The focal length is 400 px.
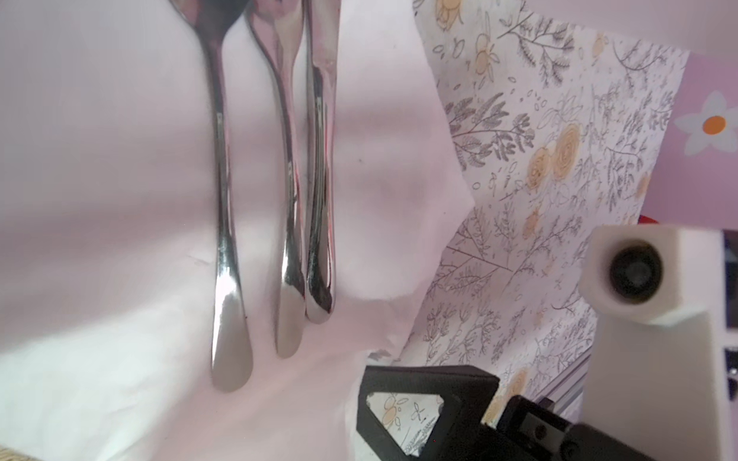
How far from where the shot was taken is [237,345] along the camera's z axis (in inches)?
5.79

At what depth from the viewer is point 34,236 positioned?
93mm

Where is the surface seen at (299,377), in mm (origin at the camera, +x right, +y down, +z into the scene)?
(-33, 63, 174)

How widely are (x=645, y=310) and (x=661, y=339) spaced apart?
13mm

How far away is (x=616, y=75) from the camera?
13.69 inches

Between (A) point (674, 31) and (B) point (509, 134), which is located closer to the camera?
(A) point (674, 31)

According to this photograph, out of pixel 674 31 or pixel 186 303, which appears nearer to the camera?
pixel 186 303

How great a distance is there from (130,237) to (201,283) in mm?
29

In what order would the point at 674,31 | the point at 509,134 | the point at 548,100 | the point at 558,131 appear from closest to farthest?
the point at 674,31
the point at 509,134
the point at 548,100
the point at 558,131

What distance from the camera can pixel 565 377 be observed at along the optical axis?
19.57 inches

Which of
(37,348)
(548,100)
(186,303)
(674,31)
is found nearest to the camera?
(37,348)

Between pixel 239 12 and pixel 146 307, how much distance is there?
0.296ft

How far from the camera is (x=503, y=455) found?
0.582 feet

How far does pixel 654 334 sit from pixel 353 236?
0.114 meters

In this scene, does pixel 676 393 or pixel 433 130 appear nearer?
pixel 676 393

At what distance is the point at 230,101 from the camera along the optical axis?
12.5 centimetres

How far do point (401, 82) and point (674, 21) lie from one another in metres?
0.098

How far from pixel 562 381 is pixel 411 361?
330 millimetres

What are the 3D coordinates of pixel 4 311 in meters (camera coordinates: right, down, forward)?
(-0.097, 0.020, 0.091)

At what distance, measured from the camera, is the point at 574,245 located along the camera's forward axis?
39.3cm

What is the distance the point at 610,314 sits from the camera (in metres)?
0.157

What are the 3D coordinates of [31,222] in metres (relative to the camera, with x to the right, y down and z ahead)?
(-0.088, -0.002, 0.092)

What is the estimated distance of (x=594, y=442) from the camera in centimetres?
14.5
